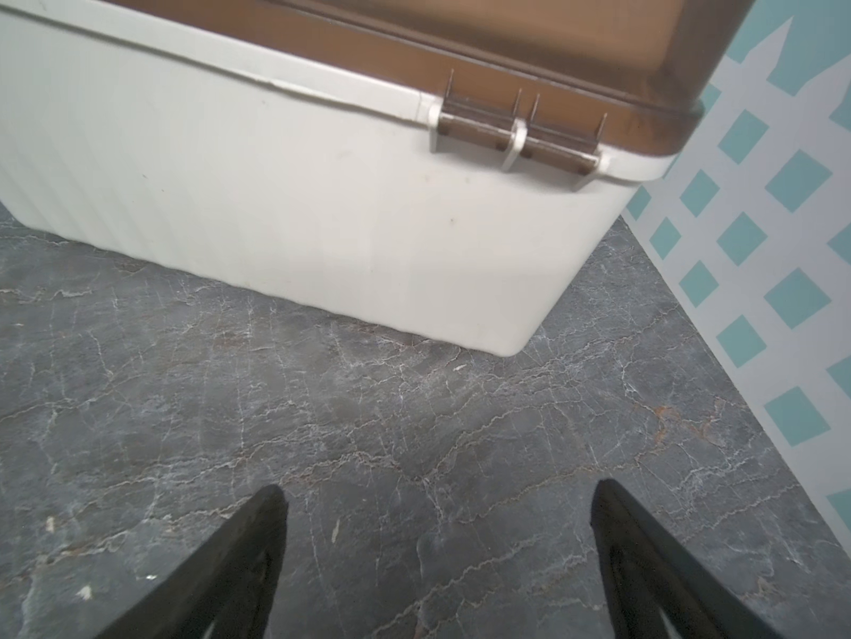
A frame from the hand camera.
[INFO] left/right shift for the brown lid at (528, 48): 2.9 cm to the right
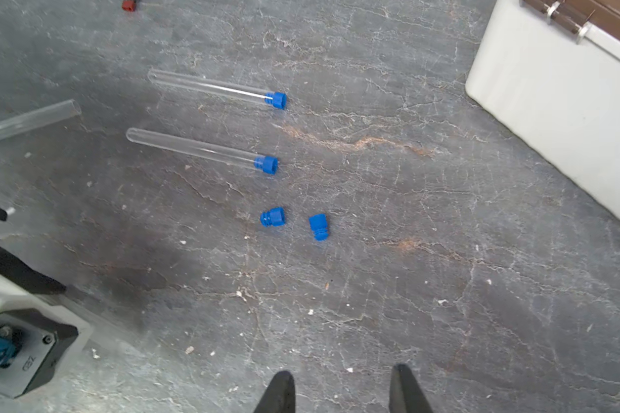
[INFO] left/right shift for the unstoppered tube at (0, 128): 35.4 cm to the left
